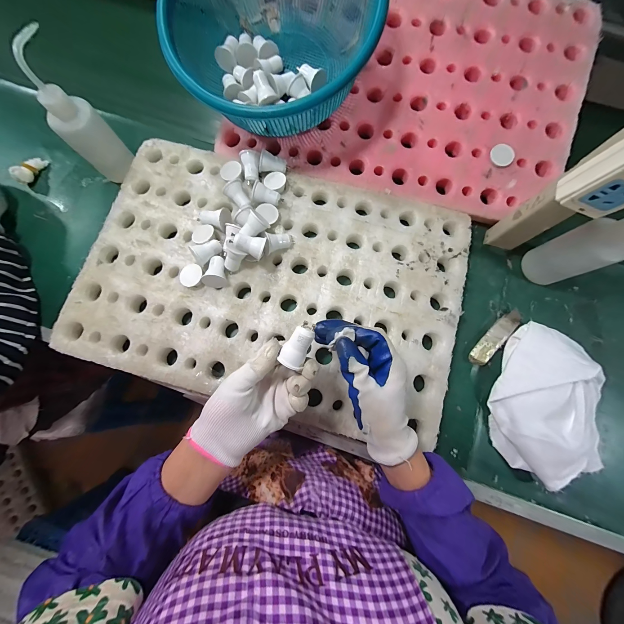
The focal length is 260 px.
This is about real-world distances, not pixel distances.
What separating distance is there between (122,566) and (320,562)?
0.19 meters

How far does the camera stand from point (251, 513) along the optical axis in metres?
0.26

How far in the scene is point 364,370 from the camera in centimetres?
25.9

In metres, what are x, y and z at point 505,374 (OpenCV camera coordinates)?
(0.285, 0.092, 0.385)

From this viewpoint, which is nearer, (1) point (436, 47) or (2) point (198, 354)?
(2) point (198, 354)

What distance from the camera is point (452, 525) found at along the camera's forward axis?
0.894 feet

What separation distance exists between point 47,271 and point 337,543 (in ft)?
1.86

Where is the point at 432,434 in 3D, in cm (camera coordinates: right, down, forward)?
(16.2, 16.5, 35.3)

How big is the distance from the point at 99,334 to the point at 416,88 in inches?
24.06

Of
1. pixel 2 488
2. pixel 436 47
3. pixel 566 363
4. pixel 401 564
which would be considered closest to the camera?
pixel 401 564

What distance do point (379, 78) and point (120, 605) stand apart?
703 mm

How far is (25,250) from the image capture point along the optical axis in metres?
0.43

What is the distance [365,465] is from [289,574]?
8.36 inches

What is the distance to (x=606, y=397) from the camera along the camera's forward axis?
0.40 m

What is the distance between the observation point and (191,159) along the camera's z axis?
17.26 inches

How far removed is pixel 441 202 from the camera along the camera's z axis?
413 millimetres

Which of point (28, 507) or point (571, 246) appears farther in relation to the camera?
point (28, 507)

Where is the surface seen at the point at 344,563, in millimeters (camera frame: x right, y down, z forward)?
(28, 216, 225)

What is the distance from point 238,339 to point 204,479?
171 mm

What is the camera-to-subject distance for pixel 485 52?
1.349 feet

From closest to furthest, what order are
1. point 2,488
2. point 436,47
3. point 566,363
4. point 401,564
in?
point 401,564, point 566,363, point 436,47, point 2,488

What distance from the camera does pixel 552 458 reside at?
0.35 metres

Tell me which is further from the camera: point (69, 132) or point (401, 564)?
point (69, 132)
